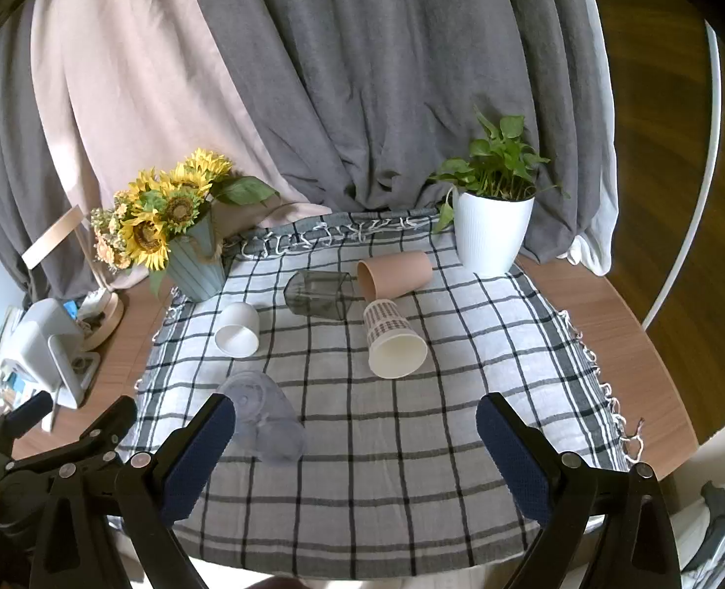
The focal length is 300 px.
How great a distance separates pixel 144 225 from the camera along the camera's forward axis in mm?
351

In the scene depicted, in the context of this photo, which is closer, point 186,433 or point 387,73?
point 186,433

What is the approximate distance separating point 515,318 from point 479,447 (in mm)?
216

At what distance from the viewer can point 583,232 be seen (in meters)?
0.497

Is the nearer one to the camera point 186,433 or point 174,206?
point 186,433

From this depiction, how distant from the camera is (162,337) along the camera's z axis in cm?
47.9

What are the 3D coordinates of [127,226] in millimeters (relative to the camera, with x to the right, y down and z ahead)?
(-343, -106, 338)

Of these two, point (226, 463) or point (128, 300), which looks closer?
point (226, 463)

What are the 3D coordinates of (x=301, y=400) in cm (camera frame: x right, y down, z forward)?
(-7.8, 13.5, 36.4)

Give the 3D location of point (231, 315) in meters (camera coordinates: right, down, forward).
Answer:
(-0.188, 0.028, 0.407)

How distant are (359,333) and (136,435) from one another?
1.268ft

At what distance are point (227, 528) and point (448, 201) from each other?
0.568 m

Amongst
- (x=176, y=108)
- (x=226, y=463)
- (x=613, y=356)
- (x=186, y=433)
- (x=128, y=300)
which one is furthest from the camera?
(x=128, y=300)

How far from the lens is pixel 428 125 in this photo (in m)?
0.508

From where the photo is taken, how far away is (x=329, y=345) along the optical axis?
1.408ft

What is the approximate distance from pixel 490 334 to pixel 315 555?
362 millimetres

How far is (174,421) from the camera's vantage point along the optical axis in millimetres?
346

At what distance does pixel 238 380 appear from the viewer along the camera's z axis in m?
0.240

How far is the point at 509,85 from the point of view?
0.369 metres

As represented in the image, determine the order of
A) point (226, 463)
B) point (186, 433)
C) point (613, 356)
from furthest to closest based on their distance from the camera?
1. point (613, 356)
2. point (226, 463)
3. point (186, 433)

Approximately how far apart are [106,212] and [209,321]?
0.275 metres

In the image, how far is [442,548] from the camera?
21.2 cm

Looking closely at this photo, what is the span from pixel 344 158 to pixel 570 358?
52.1cm
